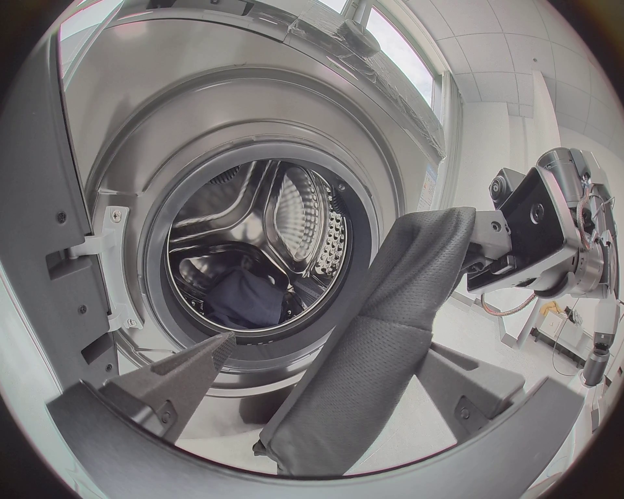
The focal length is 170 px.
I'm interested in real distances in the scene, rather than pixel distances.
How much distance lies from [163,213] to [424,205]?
0.408 m

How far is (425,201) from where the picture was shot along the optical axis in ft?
0.988

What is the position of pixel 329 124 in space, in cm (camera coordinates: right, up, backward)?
(1.9, 14.0, -16.3)

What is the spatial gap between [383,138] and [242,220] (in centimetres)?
35.3

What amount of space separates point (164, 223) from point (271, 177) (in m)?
0.346

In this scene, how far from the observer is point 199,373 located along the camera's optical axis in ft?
0.193

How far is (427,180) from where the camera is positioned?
282 mm

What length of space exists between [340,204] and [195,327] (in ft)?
0.944

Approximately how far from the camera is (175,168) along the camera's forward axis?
4.22 inches

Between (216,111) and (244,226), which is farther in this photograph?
(244,226)

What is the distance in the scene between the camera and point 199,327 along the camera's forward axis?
0.207 metres

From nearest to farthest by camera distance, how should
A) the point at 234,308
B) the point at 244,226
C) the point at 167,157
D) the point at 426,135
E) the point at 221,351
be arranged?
the point at 221,351, the point at 167,157, the point at 426,135, the point at 234,308, the point at 244,226

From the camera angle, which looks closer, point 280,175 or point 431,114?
point 431,114

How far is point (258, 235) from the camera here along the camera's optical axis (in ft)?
1.461

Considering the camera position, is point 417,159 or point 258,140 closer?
point 258,140

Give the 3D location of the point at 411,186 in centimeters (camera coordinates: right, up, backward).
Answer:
(17.4, 10.9, -25.8)

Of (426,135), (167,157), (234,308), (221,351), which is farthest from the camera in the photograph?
(234,308)

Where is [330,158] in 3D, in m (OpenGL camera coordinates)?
(0.021, 0.100, -0.171)

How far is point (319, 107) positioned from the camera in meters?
0.149

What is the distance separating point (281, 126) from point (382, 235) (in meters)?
0.214

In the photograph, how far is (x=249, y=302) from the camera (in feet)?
1.076

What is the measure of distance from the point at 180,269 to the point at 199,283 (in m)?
0.064

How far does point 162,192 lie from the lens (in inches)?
4.20
